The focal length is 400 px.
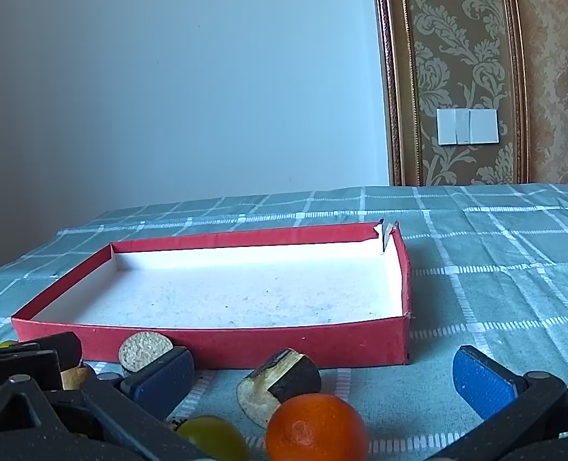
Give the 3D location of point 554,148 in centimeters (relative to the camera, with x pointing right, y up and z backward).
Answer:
(78.9, 25.7, -98.3)

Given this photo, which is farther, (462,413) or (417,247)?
(417,247)

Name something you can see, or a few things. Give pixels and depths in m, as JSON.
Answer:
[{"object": "yellow-green fruit", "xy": [215, 437], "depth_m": 0.158}, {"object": "orange", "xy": [317, 428], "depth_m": 0.145}]

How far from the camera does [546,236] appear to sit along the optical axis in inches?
15.85

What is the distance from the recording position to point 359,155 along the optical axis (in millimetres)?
973

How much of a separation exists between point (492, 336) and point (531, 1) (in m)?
1.125

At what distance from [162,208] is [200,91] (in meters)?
0.330

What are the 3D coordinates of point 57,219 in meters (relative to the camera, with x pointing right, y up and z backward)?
(-0.619, 0.039, -0.981)

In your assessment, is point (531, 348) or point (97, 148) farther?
point (97, 148)

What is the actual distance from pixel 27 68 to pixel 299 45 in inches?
28.93

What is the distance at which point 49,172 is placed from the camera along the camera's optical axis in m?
0.948

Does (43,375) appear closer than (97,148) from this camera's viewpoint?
Yes

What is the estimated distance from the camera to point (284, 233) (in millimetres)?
420

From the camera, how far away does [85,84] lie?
902 mm

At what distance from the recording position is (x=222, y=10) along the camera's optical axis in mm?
871

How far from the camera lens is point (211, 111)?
3.070 feet

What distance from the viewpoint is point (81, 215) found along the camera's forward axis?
985 millimetres

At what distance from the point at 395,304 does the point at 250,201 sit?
46.3 centimetres
